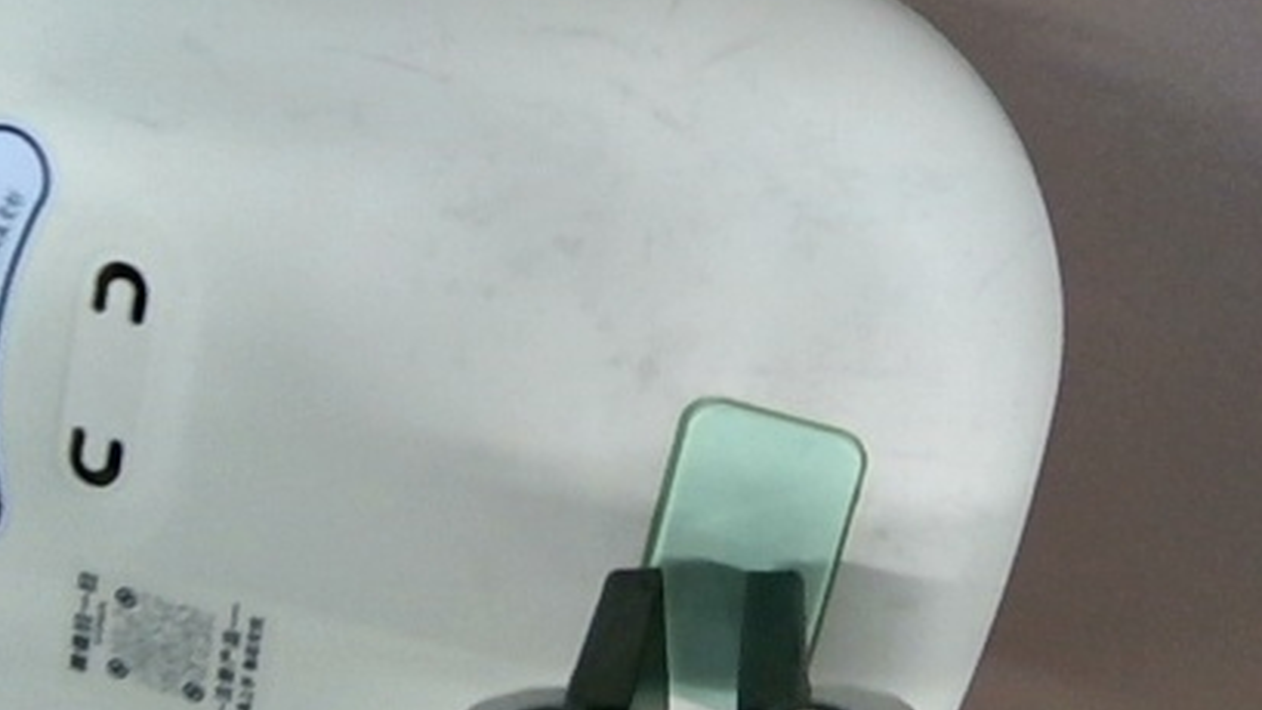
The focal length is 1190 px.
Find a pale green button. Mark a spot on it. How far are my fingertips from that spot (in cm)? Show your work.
Where the fingertips would meet: pixel (713, 608), depth ~ 15.5 cm
Pale green button: pixel (766, 523), depth ~ 16.1 cm
Ahead = object depth - fingertip depth = 16.1 - 15.5 = 0.6 cm
Right of the fingertips ~ 0.7 cm
Down from the fingertips ~ -1.0 cm
Straight-line distance = sqrt(ahead**2 + right**2 + down**2) = sqrt(0.6**2 + 0.7**2 + (-1.0)**2) = 1.4 cm
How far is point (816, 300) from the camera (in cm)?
15.8
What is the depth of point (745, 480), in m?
0.160
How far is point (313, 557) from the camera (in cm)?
16.8
